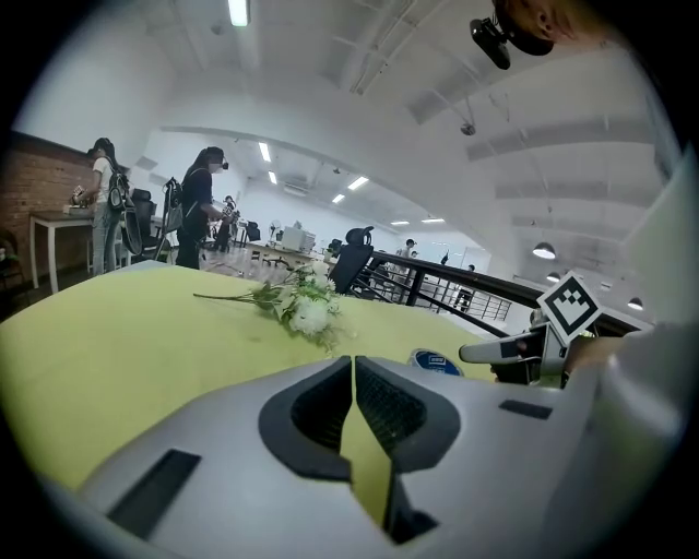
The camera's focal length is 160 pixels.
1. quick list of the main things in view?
Gripper jaws, flowers, table, people, railing, ceiling lights
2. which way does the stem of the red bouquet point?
The bouquet is white, not red; its stem points left
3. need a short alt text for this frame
Wrist view of a tabletop in an open office
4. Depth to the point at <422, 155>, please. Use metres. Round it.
2.3 m
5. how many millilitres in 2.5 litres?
2500 mL
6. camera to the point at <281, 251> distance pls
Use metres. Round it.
1.6 m
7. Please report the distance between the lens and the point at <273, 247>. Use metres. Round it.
1.6 m
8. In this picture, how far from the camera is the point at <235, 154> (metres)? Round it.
3.7 m
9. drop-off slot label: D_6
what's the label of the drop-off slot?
D_6
